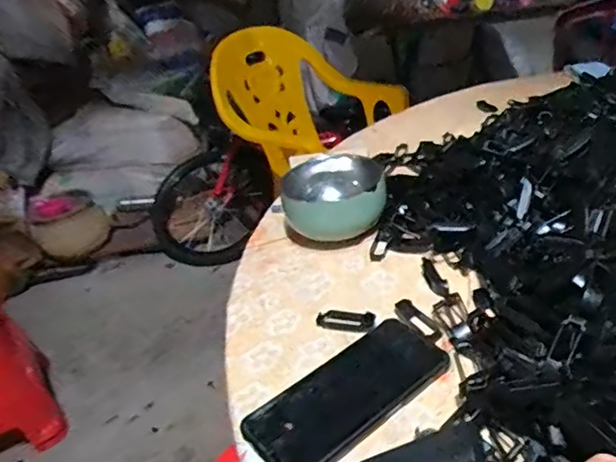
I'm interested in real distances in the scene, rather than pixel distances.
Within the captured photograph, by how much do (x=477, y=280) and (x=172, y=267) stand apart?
1741mm

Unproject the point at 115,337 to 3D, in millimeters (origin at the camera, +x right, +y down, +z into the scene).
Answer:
(-600, 338, 1804)

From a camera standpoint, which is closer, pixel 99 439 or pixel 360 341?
pixel 360 341

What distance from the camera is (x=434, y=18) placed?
2.126 m

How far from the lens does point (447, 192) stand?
0.610m

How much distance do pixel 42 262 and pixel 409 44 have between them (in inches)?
66.84

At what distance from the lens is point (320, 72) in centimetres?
179.6

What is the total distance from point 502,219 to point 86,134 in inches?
80.50

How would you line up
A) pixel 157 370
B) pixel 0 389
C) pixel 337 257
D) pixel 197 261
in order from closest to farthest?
pixel 337 257 → pixel 0 389 → pixel 157 370 → pixel 197 261

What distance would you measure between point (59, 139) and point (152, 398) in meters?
1.167

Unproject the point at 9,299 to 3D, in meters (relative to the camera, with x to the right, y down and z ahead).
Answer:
(-1.047, 0.242, 2.076)

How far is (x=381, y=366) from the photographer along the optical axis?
1.472ft

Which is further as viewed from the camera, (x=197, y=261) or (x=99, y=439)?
(x=197, y=261)

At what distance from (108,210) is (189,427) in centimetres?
111.2

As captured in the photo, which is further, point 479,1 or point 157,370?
point 479,1

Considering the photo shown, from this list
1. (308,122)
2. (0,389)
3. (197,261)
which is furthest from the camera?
(197,261)

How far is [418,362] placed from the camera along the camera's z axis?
441 millimetres

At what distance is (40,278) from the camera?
2171 millimetres

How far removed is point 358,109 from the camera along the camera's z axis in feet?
7.400

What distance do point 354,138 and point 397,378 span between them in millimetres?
539

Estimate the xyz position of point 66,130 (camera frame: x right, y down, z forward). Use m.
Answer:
(-0.925, -0.391, 2.232)

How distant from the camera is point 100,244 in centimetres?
222.5

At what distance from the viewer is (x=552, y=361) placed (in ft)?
1.161
